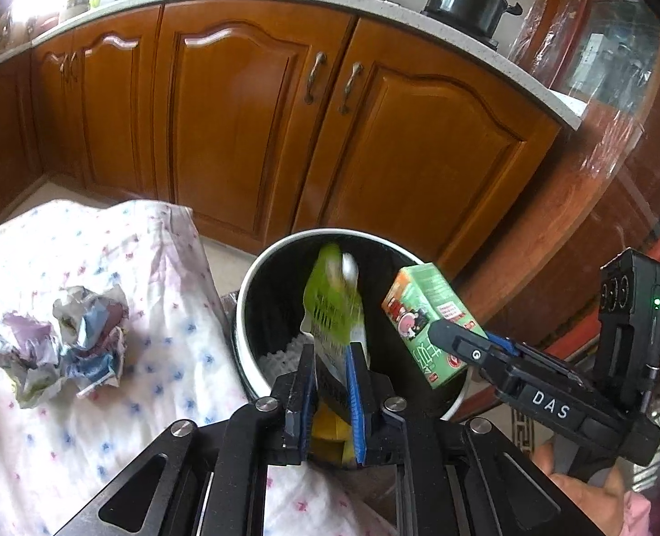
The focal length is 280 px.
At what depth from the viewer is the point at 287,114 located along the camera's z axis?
1.666 ft

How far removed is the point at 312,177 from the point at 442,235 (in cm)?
32.8

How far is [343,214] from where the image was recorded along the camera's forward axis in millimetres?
653

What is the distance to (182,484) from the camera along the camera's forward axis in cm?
4.3

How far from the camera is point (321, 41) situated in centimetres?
38.7

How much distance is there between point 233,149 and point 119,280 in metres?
0.495

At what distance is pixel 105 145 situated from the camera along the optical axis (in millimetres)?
619

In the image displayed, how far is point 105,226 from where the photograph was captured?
0.708 ft

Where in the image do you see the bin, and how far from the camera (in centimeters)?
(251, 281), 20.0 centimeters

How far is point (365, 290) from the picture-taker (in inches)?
11.97

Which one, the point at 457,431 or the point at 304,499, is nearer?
the point at 457,431

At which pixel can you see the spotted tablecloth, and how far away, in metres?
[152, 391], 0.144 metres

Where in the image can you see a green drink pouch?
[336, 309]

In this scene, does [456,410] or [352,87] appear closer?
[456,410]

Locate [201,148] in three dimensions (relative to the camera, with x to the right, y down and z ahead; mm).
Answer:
(-316, -299, 594)

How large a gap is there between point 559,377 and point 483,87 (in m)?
0.509

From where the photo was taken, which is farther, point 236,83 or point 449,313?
point 236,83

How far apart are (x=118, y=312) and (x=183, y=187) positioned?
660 millimetres

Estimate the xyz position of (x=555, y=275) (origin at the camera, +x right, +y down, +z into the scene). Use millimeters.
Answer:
(472, 8, 444)

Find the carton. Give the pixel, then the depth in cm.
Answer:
(428, 318), 18.2 cm

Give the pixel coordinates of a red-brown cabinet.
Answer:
(615, 187)

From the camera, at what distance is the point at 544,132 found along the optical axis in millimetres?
385
